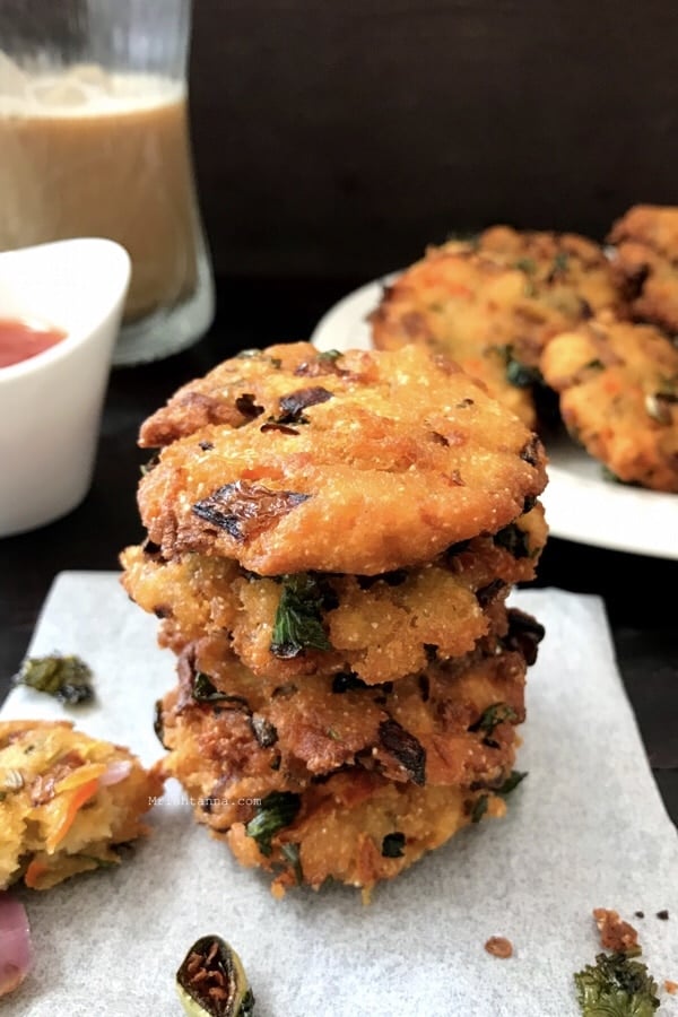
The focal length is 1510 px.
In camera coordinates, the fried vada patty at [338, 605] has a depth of 239 mm.
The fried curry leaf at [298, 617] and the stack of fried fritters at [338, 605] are 8 mm apart.
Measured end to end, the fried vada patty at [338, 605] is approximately 62 mm.
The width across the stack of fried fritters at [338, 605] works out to 64 mm.
